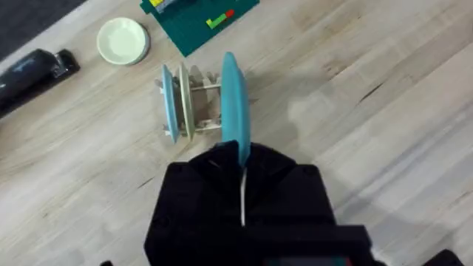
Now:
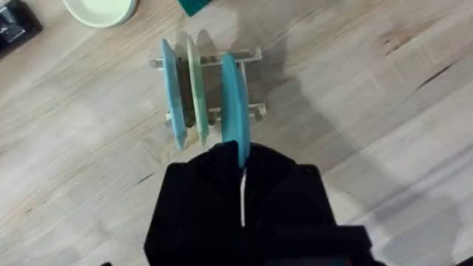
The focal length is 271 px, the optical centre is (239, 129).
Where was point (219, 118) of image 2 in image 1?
[205, 128]
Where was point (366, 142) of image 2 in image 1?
[325, 146]
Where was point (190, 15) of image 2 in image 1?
[185, 56]
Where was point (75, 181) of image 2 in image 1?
[87, 186]
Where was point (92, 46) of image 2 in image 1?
[113, 80]
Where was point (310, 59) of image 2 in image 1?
[274, 83]
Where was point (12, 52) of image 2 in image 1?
[55, 85]
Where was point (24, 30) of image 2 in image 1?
[67, 69]
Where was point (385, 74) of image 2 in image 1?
[332, 93]
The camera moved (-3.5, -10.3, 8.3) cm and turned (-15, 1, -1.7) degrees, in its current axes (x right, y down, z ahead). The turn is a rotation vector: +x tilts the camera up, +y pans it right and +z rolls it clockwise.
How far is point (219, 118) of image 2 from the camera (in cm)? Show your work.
In image 1: (205, 128)
Lens distortion: small
With the camera's turn undone = (205, 128) rotated by (15, -1, 1.7) degrees = (200, 54)
Shift in y = 54 − 118 = -64 px
Pixels from centre = 54 − 129 = -75 px
Depth = (focal length × move down − pixels from centre × move ahead) ÷ shift = (271 × (-10.3) − (-75) × 8.3) ÷ (-64) = (-2791.3 − (-622.5)) ÷ (-64) = -2168.8 ÷ (-64) = 33.9 cm
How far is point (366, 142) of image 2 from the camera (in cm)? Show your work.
In image 1: (325, 146)
Lens distortion: small
With the camera's turn undone = (325, 146) rotated by (15, -1, 1.7) degrees = (322, 77)
Shift in y = 77 − 142 = -65 px
Pixels from centre = 77 − 129 = -52 px
Depth = (focal length × move down − pixels from centre × move ahead) ÷ shift = (271 × (-10.3) − (-52) × 8.3) ÷ (-65) = (-2791.3 − (-431.6)) ÷ (-65) = -2359.7 ÷ (-65) = 36.3 cm
